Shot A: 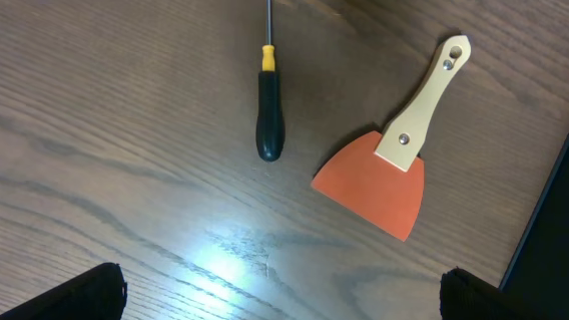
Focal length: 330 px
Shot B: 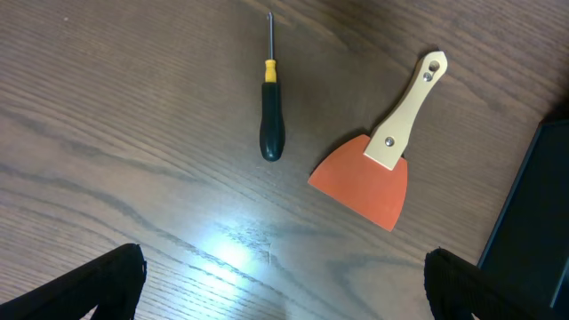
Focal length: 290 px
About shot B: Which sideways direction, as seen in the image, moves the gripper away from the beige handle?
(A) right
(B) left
(B) left
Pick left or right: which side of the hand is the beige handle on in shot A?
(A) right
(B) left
(A) right
